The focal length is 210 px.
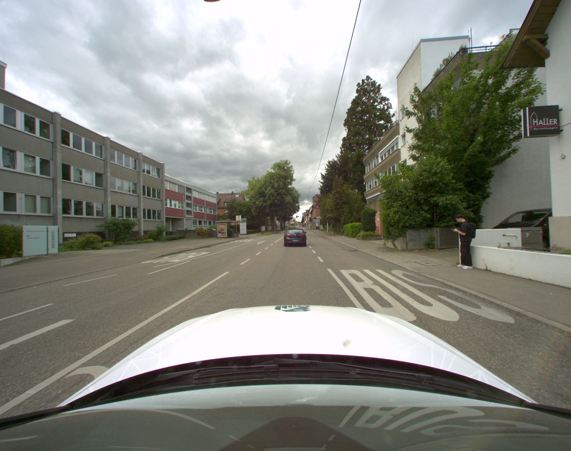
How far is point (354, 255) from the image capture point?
36.0ft

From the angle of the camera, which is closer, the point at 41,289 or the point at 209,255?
the point at 41,289

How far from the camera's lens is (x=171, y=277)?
22.8ft

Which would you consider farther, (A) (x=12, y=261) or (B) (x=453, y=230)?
(A) (x=12, y=261)

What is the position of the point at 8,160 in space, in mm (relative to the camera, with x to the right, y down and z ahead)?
(-21989, -4904, 16727)

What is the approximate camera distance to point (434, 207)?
11421 mm

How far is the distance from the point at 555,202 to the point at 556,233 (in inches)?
40.3

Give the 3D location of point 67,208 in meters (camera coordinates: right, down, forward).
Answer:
(-24.56, -1.73, 23.58)

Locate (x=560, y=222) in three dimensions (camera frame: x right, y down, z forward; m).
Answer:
(8.87, -0.05, 7.00)

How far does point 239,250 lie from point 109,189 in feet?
65.5

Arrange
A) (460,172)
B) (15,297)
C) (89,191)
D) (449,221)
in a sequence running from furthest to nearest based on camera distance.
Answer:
(89,191) → (460,172) → (449,221) → (15,297)

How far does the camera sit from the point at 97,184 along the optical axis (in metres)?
24.0

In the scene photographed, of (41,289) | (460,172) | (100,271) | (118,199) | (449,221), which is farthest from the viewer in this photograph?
(118,199)

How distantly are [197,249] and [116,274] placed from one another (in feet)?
33.5

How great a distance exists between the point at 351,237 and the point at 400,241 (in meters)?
11.8

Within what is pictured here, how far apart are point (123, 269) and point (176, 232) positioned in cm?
2668

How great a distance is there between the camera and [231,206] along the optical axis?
186 ft

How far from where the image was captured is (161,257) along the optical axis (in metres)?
13.4

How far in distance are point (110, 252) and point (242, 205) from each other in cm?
4051

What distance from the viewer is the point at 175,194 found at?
3903 centimetres

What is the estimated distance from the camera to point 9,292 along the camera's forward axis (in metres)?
6.21

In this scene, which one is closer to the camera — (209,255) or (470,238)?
(470,238)

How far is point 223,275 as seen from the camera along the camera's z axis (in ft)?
22.1
